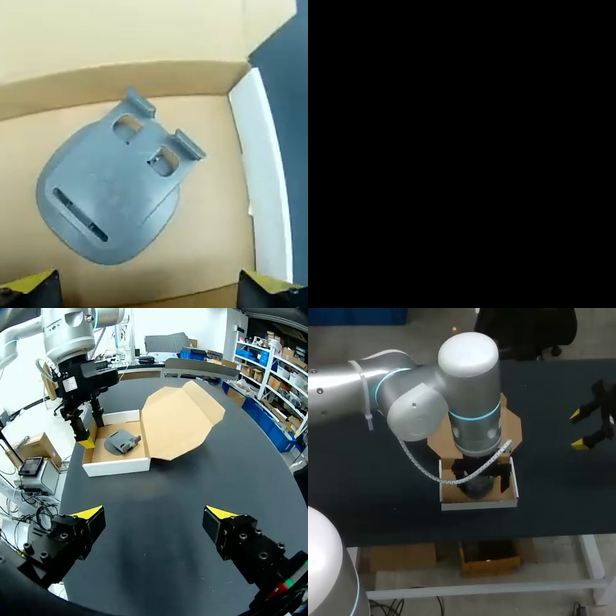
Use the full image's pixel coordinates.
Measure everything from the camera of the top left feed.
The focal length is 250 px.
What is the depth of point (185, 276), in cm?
16.3
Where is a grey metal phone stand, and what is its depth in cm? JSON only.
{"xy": [110, 193], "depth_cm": 15.2}
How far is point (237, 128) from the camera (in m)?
0.174
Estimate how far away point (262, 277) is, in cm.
9.4
